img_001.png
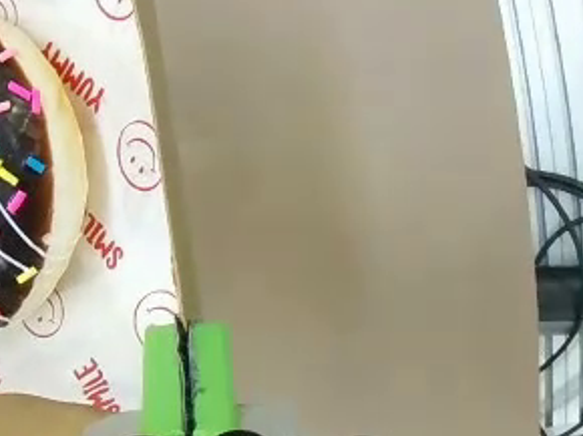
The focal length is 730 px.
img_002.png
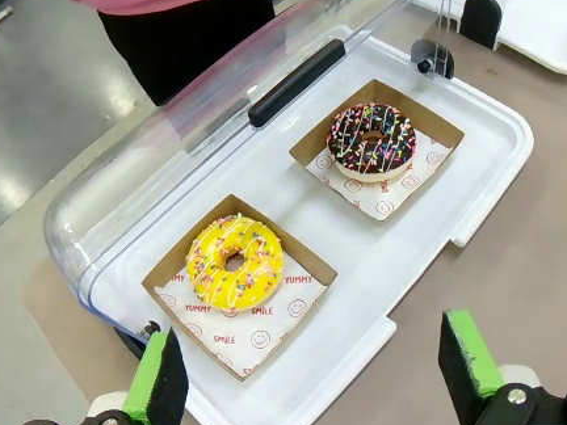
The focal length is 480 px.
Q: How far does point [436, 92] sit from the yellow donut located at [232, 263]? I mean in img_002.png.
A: 12.2 inches.
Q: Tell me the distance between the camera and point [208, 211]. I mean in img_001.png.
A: 16.9 inches.
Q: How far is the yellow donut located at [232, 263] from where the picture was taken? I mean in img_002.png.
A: 17.8 inches.
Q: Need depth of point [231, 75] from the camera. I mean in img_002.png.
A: 13.9 inches.
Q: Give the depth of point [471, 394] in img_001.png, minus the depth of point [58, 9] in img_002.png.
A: -76.8 inches.
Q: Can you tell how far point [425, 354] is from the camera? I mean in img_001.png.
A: 16.7 inches.
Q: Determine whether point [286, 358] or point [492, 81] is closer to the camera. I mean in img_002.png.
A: Point [286, 358].
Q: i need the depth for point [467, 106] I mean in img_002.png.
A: 20.2 inches.
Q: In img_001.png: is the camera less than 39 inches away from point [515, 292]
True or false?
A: True.
